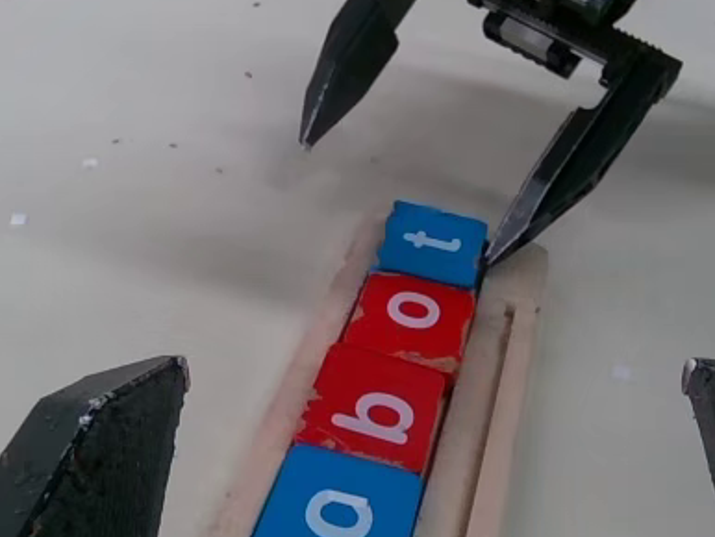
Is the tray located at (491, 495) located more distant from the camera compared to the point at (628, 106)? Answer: no
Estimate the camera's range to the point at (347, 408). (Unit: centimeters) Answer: 16.9 cm
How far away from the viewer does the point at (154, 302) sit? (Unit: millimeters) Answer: 197 mm
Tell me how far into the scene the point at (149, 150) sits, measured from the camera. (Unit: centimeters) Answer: 24.7 cm
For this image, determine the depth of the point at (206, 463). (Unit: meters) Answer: 0.159 m
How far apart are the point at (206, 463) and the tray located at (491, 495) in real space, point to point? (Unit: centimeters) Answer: 6.4 cm
